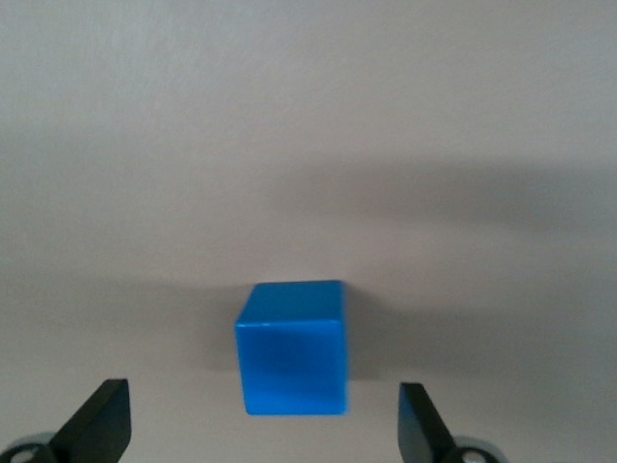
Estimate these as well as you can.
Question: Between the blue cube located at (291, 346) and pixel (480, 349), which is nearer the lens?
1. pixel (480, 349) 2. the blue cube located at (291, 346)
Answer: 2.

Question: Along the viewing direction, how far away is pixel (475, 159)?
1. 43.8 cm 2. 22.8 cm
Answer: 2.

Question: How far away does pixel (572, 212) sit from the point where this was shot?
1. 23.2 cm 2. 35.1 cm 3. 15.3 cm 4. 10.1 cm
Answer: 1.

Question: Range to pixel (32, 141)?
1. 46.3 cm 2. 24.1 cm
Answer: 2.

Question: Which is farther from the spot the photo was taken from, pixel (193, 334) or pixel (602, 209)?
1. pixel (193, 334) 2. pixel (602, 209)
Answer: 1.

